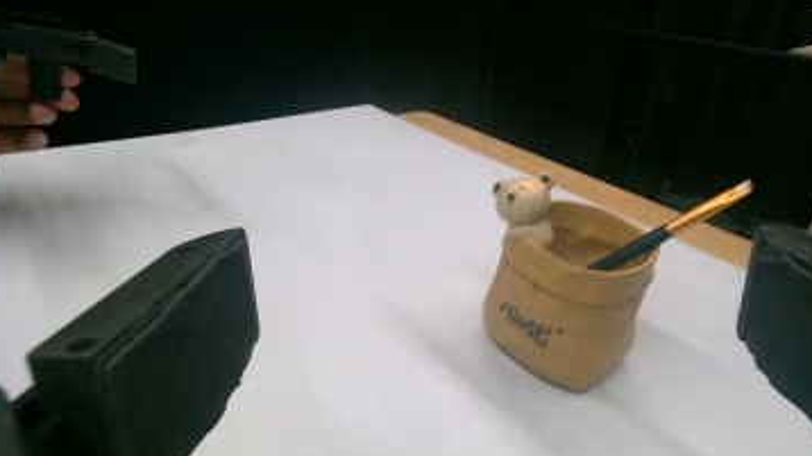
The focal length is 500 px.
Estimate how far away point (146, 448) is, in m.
0.060
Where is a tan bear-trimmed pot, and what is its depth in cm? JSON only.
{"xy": [559, 307], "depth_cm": 24.3}
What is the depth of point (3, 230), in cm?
36.8
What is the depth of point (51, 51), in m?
0.343
